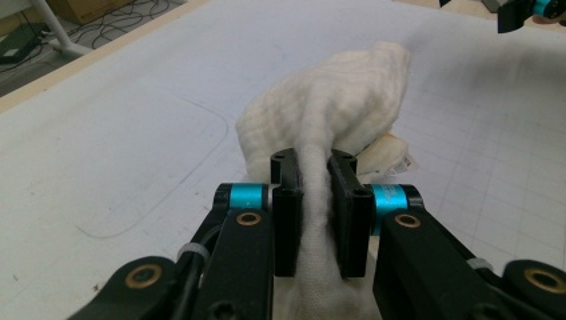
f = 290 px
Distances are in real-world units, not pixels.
Euclidean distance pixel (x=411, y=214) to pixel (x=353, y=27): 14.3 inches
estimated depth of pixel (x=119, y=235): 7.9 inches
depth gap pixel (x=353, y=27) vs pixel (x=215, y=238): 12.0 inches
pixel (x=20, y=102) depth: 13.2 inches
pixel (x=495, y=240) distance from viewpoint: 7.3 inches
depth to pixel (x=341, y=295): 3.2 inches
